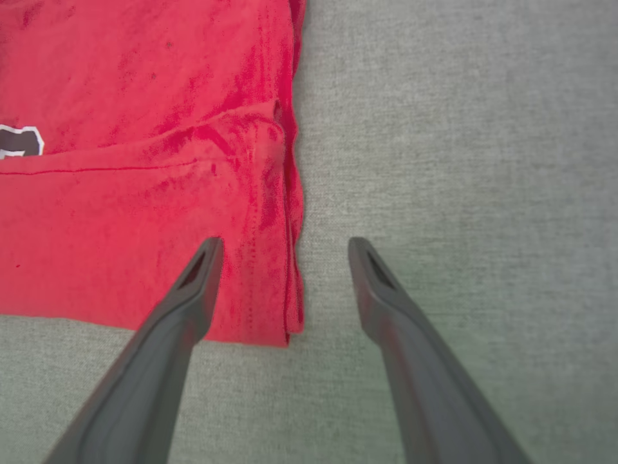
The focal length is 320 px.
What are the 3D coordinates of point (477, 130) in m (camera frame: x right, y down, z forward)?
(0.067, -0.040, 0.129)

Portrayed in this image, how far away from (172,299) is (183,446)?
0.301ft

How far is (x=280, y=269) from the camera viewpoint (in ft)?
0.411

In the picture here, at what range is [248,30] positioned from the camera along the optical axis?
0.146 meters

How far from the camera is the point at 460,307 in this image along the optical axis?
121 mm

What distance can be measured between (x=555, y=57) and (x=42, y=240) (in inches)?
9.77

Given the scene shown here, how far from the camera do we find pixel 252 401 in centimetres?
12.6

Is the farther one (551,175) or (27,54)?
(27,54)

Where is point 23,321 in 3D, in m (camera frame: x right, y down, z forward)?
(-0.147, 0.046, 0.146)

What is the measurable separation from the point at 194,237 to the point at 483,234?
115 mm

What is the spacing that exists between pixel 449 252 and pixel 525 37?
97 mm

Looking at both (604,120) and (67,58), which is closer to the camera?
(604,120)

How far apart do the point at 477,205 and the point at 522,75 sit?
0.191 feet

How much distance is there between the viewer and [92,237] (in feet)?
0.468

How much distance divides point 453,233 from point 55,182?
185 mm

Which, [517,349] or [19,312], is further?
[19,312]

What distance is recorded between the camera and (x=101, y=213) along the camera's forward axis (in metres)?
0.142

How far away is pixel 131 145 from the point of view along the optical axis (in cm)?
13.8

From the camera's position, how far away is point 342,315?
12.5 cm

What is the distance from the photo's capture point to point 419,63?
13.7 cm

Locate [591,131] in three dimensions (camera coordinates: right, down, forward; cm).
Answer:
(10.8, -3.8, 12.4)
